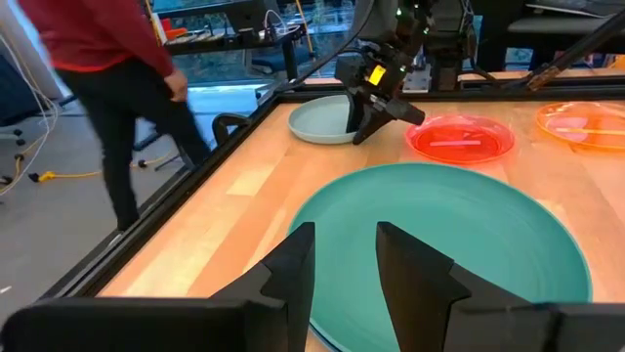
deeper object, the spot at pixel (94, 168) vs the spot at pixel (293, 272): spot at pixel (94, 168)
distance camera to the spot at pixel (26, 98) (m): 3.42
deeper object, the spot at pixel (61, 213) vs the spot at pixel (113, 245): spot at pixel (61, 213)
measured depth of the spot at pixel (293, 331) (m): 0.06
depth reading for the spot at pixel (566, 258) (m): 0.25
